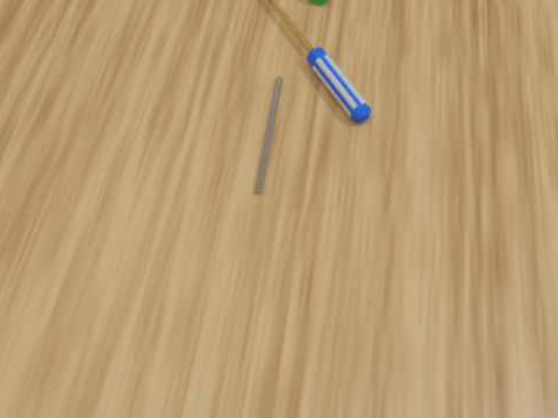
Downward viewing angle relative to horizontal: 55 deg
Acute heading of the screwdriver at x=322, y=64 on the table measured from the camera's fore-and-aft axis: 32 deg
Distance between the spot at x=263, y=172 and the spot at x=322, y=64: 8 centimeters
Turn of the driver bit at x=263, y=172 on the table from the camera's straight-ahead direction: 3 deg
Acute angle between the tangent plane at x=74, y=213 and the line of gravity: 90 deg
